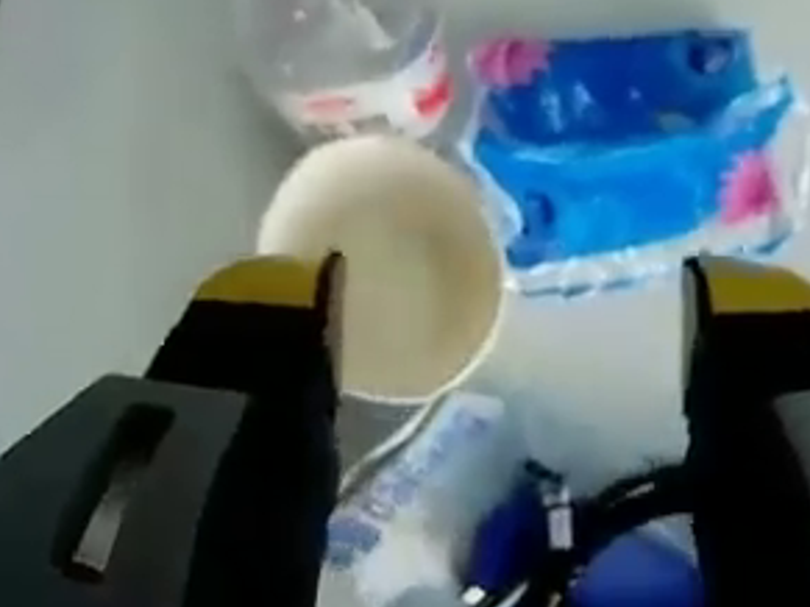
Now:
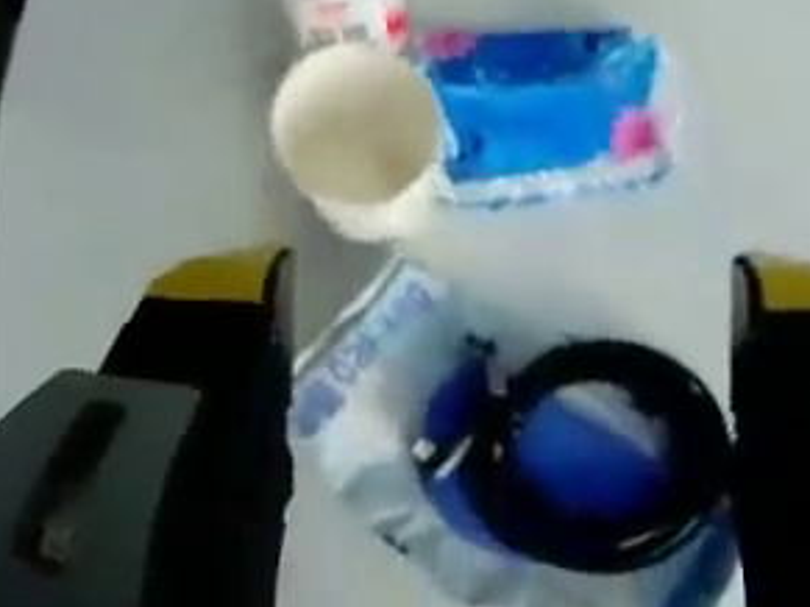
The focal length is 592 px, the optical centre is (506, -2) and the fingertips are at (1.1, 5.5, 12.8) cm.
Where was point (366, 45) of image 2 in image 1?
[387, 136]
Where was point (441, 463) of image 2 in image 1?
out of view
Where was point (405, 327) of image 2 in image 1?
[452, 456]
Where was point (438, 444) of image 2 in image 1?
[488, 590]
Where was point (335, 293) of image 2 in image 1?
[364, 436]
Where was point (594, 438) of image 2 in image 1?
[663, 568]
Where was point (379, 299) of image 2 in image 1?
[420, 434]
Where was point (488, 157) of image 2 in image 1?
[562, 229]
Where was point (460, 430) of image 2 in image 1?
[514, 573]
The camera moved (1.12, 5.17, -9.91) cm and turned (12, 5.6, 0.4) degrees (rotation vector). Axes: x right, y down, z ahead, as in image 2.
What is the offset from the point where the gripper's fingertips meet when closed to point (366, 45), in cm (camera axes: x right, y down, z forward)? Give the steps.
Match in image 1: (387, 136)
Lens distortion: small
Without the rotation = (387, 136) rotated by (-12, -5.6, -0.4) degrees = (315, 283)
Disparity in y = 283 - 45 = 238 px
Pixels from centre = 283 - (-2) = 285 px
Depth = (focal length * move down - pixels from centre * move ahead) / disparity = (592 * 5.17 - 285 * (-9.91)) / 238 = (3060.64 - (-2824.35)) / 238 = 5884.99 / 238 = 24.7 cm
Right of the camera: about -6.0 cm
Down from the camera: about 2.0 cm
From the fingertips = (right, down, depth) - fingertips = (-6.0, 2.0, 24.7) - (1.1, 5.5, 12.8) = (-7.1, -3.5, 11.9) cm
Between the fingers? no
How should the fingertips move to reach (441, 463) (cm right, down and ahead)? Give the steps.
Match in image 1: out of view, so can't triangulate
Depth by eye: about 17.2 cm
Right of the camera: about -2.5 cm
Down from the camera: about 17.6 cm
From the fingertips = (right, down, depth) - fingertips = (-2.5, 17.6, 17.2) - (1.1, 5.5, 12.8) = (-3.6, 12.1, 4.4) cm
Between the fingers? no
